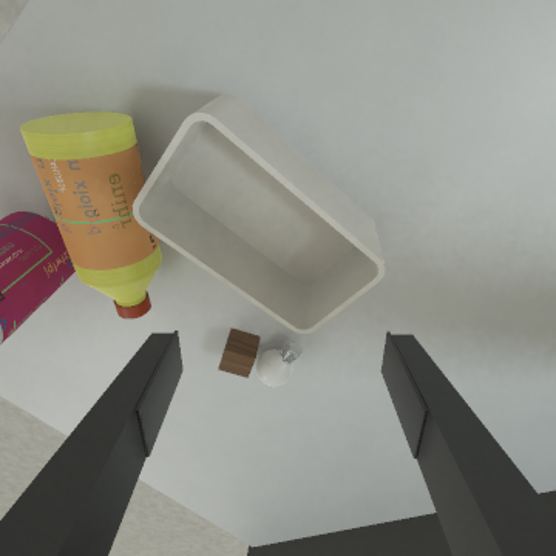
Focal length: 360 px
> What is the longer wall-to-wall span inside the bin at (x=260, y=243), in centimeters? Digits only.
15
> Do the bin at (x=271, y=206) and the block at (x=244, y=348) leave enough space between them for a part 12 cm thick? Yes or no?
no
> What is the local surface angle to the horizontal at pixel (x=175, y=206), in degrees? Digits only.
90
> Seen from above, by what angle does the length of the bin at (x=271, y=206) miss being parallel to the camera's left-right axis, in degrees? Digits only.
39
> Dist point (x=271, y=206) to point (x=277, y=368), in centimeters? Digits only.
17
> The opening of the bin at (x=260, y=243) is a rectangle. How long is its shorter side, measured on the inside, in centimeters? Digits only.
8
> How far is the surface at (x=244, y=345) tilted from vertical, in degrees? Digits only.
0
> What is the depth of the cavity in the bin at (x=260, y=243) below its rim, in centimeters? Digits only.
6
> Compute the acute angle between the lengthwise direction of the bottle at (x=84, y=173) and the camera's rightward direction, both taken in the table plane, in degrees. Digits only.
90
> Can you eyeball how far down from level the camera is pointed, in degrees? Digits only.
54
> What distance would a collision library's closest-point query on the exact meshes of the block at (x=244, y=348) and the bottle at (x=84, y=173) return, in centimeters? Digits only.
8
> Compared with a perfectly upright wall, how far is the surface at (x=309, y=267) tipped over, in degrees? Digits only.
90
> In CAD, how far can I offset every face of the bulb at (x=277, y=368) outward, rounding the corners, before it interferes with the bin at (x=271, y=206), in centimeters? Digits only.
6
